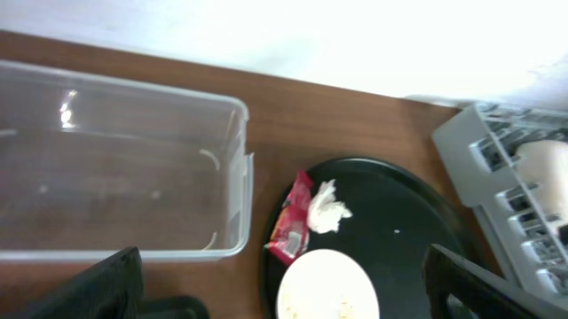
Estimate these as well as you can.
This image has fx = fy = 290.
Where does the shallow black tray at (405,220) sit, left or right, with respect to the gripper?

right

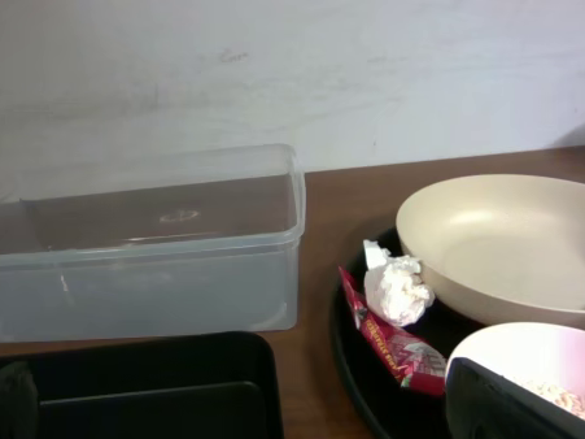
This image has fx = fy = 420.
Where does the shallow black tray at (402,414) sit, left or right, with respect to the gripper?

right

